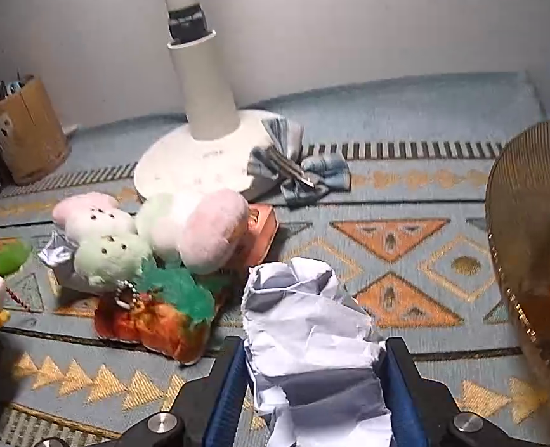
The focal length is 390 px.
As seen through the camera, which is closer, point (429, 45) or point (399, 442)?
point (399, 442)

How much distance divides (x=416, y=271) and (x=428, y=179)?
0.335ft

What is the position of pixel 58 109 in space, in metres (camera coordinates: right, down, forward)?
(-0.310, -0.164, 0.478)

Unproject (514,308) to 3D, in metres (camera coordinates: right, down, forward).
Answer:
(0.092, 0.032, 0.128)

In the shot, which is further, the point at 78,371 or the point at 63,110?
the point at 63,110

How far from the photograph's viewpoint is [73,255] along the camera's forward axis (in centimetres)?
25.8

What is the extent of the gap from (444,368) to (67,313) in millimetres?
265

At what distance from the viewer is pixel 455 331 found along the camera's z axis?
0.200 metres

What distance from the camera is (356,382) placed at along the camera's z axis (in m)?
0.099

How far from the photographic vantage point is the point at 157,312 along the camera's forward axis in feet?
0.737

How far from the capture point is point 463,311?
20.8 cm

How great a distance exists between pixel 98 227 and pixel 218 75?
0.188 meters

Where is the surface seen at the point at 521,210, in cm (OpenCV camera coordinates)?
(14.7, -1.0, 20.2)

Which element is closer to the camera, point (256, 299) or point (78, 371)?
point (256, 299)

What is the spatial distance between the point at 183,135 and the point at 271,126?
4.95 inches

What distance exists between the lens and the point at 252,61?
1.319ft

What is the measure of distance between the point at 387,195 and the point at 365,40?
0.181 m

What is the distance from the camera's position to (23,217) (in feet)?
1.276

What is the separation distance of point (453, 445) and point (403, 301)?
0.162 meters

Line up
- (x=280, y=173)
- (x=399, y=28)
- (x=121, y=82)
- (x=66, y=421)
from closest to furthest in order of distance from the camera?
1. (x=66, y=421)
2. (x=280, y=173)
3. (x=399, y=28)
4. (x=121, y=82)

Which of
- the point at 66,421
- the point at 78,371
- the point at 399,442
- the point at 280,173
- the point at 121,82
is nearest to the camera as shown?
the point at 399,442

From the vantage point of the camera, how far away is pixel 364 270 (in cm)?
24.7

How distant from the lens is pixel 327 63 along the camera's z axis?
1.279ft
